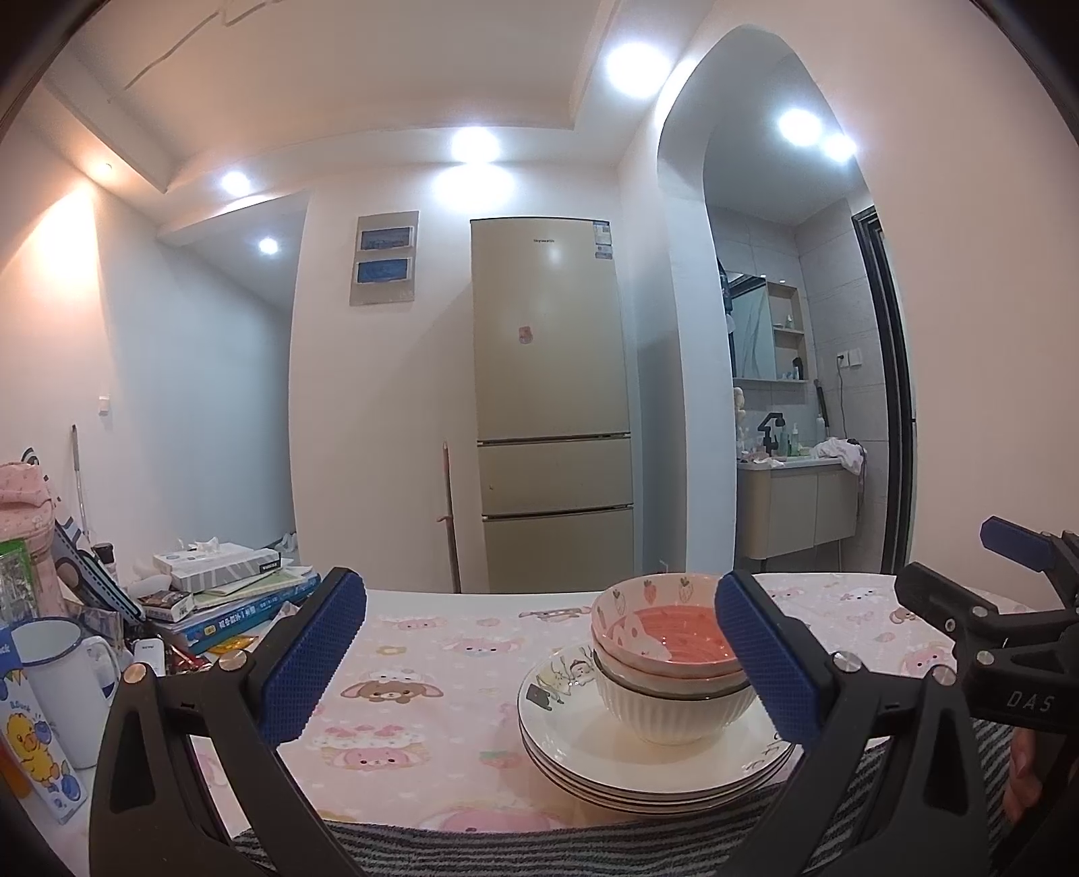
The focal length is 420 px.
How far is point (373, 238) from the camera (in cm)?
174.6
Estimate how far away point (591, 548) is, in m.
1.375
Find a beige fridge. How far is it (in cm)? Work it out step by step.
Pixel: (552, 406)
Edges: (477, 407), (627, 400)
Size in pixels = √((627 - 477)² + (407 - 400)²) = 150 px
Physical size ≈ 50.4 cm
Distance = focal length × physical size / size in pixels = 420 × 50.4 / 150 = 141.1 cm
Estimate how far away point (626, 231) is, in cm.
187.7
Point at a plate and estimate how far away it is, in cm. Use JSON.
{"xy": [567, 723], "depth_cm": 25.3}
